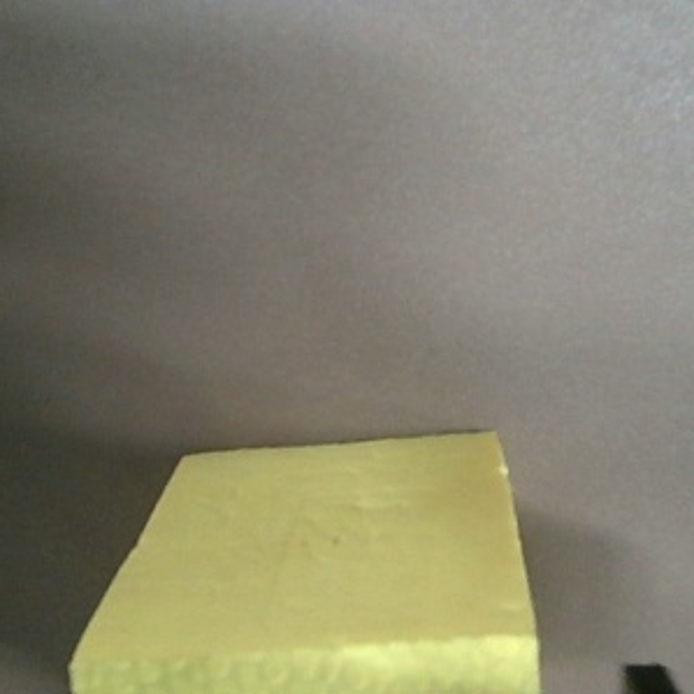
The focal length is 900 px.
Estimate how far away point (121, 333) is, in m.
0.16
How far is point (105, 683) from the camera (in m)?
0.11
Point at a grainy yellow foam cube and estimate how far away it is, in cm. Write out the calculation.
Location: (307, 655)
Opposite edges: (75, 689), (537, 671)
Apparent size = sqrt((537 - 75)**2 + (689 - 671)**2) = 462 px
Real size ~ 5.7 cm
Distance = focal length * real size / apparent size = 900 * 5.7 / 462 = 11.1 cm
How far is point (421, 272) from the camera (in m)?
0.16
